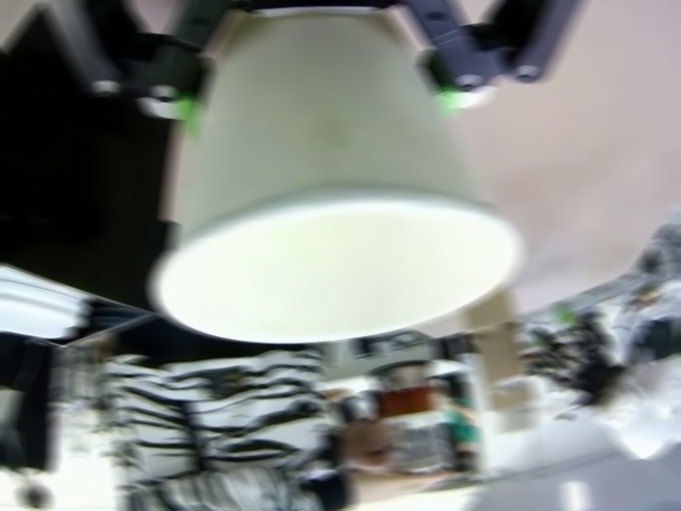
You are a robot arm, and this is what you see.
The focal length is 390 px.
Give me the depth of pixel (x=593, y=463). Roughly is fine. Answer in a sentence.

The photo places pixel (x=593, y=463) at a depth of 415 centimetres.

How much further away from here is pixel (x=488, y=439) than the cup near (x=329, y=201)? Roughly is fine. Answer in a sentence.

In this image, pixel (x=488, y=439) is behind the cup near (x=329, y=201) by roughly 503 centimetres.

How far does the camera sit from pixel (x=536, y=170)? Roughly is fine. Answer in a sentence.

From where the picture was taken, pixel (x=536, y=170) is about 35 centimetres away.

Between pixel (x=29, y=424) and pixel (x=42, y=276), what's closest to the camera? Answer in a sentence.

Between pixel (x=29, y=424) and pixel (x=42, y=276), the one more in the foreground is pixel (x=42, y=276).

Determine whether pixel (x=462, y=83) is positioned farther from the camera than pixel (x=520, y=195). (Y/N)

N.

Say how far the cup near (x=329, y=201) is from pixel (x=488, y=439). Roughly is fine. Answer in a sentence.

Between the cup near (x=329, y=201) and pixel (x=488, y=439), the distance is 625 centimetres.

